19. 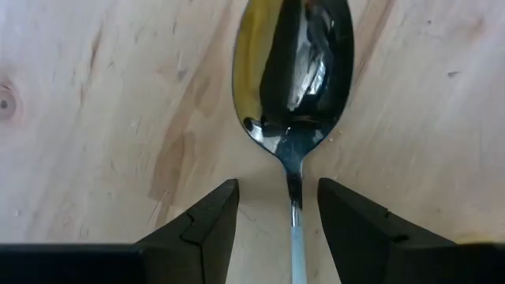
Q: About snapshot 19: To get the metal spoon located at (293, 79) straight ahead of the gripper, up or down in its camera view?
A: Camera frame says up.
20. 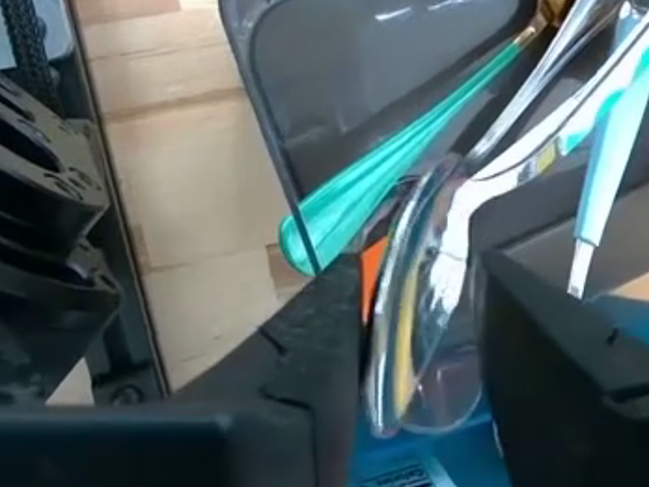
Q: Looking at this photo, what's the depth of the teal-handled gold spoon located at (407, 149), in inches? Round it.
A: I'd say 7 in.
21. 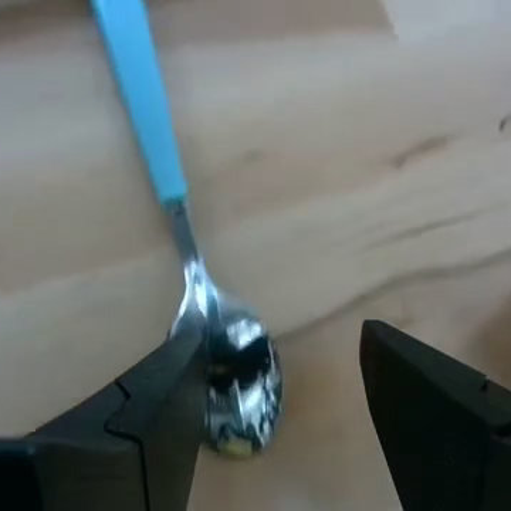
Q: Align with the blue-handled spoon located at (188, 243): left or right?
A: Left, I think.
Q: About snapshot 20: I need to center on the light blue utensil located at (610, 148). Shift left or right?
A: The answer is right.
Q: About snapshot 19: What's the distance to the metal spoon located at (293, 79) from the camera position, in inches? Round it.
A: Looks like 4 in.
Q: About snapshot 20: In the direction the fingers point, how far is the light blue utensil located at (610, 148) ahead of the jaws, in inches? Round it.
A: Looks like 3 in.
